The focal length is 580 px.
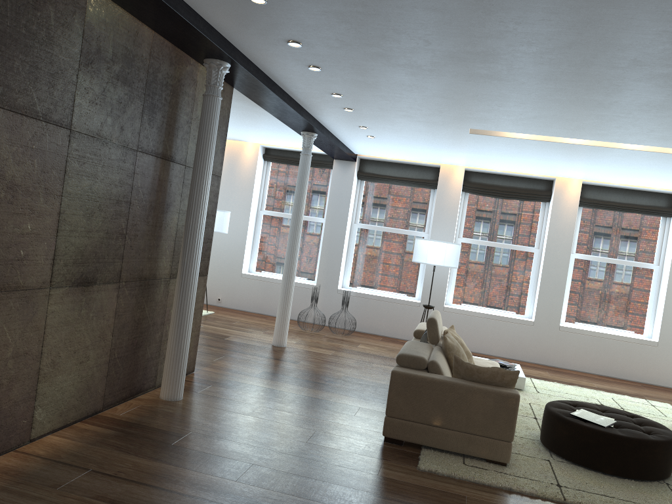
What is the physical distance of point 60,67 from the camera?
3483 mm

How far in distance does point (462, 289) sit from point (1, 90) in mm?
8057

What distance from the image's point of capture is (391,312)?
989 cm

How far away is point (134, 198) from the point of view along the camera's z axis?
4.44m

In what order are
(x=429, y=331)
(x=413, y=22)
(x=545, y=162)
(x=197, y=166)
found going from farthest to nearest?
(x=545, y=162)
(x=429, y=331)
(x=197, y=166)
(x=413, y=22)

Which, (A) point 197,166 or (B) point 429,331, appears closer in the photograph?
(A) point 197,166

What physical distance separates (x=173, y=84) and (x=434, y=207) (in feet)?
20.2

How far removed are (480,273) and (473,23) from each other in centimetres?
675

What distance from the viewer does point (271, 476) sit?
3.73 meters

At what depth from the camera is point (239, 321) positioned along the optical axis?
30.7ft

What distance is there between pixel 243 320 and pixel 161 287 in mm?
4535

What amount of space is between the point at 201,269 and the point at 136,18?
8.07 ft

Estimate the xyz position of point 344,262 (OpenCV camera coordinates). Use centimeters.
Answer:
(16, 19, 1034)

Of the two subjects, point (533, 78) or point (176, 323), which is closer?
point (533, 78)

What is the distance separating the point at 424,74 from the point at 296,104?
2.07 metres

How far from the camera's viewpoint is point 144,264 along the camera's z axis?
4.72 m

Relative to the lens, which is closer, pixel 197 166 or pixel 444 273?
pixel 197 166

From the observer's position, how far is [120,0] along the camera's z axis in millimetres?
3776

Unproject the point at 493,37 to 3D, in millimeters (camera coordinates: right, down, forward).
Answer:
(1015, -1384, 3760)

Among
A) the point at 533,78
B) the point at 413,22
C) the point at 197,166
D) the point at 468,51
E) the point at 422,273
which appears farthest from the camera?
the point at 422,273

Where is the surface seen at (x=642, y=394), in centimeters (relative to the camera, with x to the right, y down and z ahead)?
(428, 199, 812)

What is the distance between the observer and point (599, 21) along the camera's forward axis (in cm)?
329

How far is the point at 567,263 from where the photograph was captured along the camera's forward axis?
9.28m
